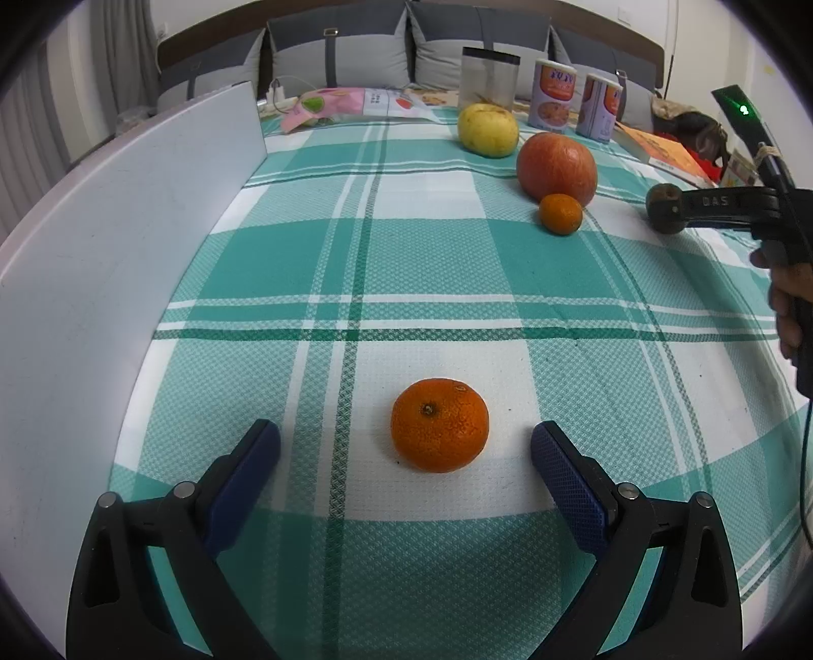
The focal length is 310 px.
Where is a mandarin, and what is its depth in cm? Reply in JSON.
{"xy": [440, 425], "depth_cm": 9.3}
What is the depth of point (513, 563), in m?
0.082
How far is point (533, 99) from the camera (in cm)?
34.6
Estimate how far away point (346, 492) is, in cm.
10.1
